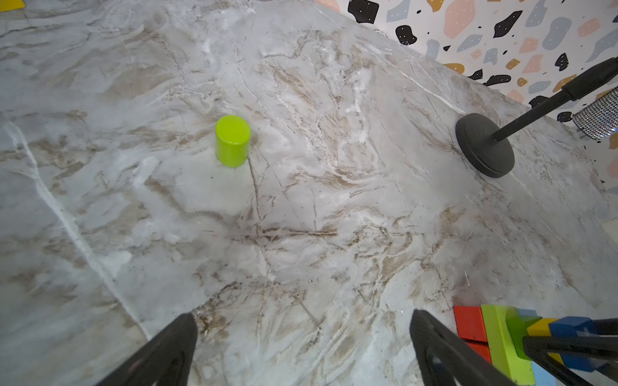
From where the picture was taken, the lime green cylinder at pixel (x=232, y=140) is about 186 mm away.
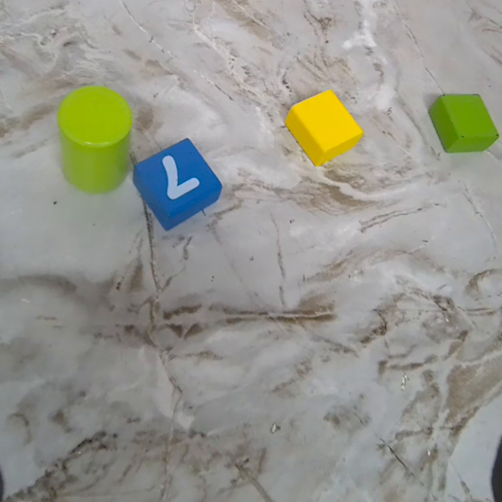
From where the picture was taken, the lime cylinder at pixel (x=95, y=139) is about 202 mm away.
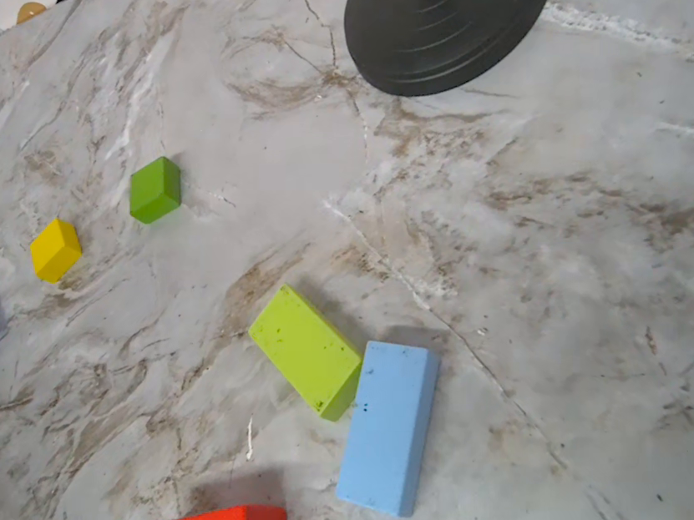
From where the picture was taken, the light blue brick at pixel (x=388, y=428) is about 220 mm away.
